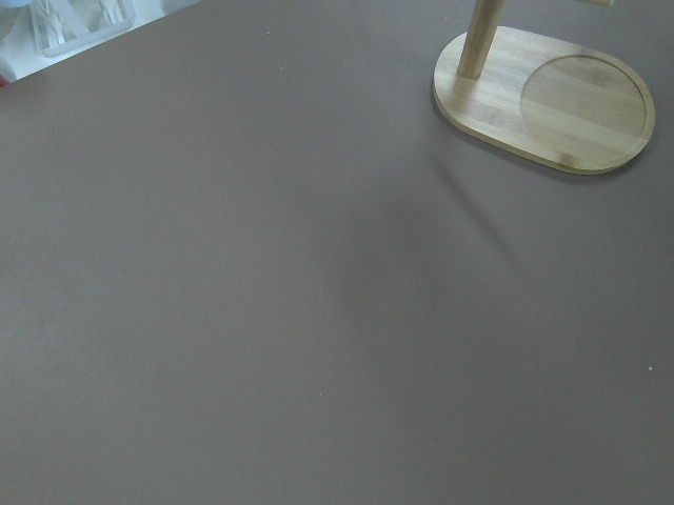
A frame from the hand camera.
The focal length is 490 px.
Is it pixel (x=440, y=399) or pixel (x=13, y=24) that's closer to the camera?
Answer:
pixel (x=440, y=399)
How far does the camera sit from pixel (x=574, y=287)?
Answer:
43.8cm
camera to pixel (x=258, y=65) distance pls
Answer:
52.4cm
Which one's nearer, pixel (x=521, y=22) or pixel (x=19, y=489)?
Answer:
pixel (x=19, y=489)
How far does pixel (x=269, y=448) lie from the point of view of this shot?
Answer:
41.2cm
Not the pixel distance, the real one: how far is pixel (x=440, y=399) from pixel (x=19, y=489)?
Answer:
36.5cm
